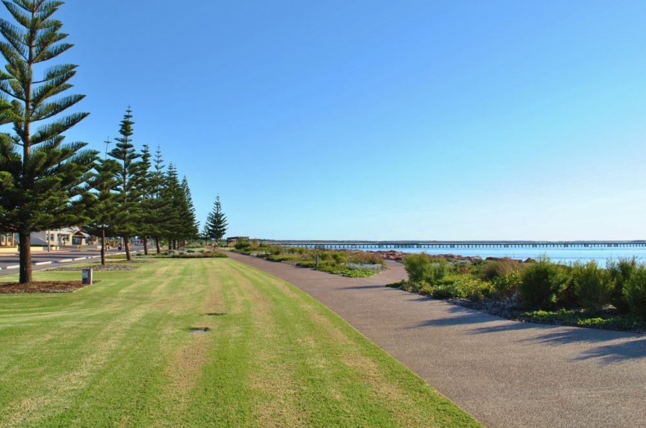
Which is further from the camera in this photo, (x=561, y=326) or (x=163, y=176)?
(x=163, y=176)

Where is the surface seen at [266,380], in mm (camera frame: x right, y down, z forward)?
(-568, 1669, 4478)

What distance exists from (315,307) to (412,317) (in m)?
1.97

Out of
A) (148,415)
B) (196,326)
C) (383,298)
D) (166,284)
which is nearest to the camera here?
(148,415)

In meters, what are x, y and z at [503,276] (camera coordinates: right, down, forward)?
(4.53, 1.56, 11.12)

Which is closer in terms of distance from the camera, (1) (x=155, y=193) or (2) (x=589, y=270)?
(2) (x=589, y=270)

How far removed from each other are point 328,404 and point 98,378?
2373 mm

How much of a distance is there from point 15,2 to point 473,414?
50.8 ft

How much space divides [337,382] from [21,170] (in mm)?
12069

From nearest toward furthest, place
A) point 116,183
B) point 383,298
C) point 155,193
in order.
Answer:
point 383,298 → point 116,183 → point 155,193

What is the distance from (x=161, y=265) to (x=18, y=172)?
12272 mm

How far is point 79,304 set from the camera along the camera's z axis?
380 inches

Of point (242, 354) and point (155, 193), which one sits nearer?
point (242, 354)

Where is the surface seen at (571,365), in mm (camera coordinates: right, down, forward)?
(2805, 1715, 5005)

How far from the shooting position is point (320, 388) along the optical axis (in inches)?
167

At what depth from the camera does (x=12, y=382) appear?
4345mm

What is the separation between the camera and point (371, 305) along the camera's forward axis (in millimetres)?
9776

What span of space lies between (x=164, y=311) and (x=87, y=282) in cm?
621

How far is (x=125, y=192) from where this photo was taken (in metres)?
28.2

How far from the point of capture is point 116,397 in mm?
3968

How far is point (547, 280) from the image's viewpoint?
8.85 m

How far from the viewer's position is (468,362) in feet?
17.1

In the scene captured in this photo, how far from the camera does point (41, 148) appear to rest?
42.2ft
